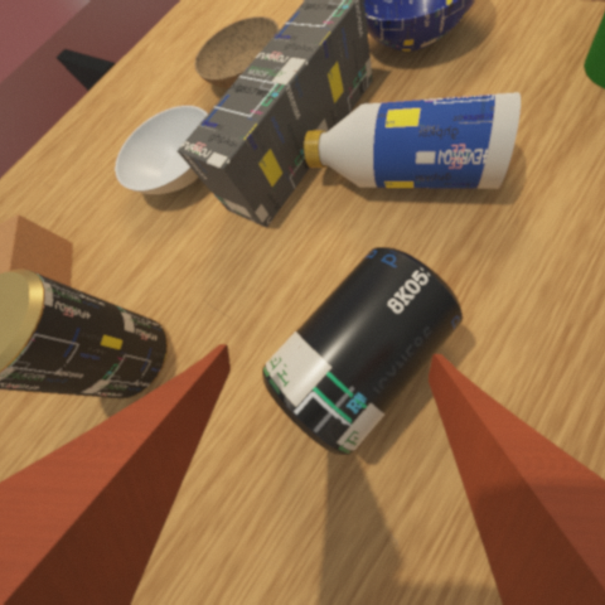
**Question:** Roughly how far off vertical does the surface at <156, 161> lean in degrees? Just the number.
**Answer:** 54

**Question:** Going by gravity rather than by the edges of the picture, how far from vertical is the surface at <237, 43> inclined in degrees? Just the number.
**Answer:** 46

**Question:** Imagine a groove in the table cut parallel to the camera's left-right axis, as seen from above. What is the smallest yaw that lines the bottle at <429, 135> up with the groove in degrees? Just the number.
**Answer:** 15

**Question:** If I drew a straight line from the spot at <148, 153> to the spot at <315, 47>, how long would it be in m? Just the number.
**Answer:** 0.237

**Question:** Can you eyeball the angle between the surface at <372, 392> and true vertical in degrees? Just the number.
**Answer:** 42

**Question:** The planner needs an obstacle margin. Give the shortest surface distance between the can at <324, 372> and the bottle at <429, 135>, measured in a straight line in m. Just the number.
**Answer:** 0.076

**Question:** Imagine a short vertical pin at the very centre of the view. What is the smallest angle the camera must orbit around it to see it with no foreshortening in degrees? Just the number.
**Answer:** 61

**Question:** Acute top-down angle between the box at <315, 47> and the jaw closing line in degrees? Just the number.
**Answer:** 60

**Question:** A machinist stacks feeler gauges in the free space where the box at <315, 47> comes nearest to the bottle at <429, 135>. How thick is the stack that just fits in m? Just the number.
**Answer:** 0.010

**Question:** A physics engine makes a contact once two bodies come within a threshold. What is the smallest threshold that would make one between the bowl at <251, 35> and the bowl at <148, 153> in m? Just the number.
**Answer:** 0.050

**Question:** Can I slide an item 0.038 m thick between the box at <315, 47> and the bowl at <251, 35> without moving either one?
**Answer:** yes

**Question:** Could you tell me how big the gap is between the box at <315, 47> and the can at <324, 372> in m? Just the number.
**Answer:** 0.121

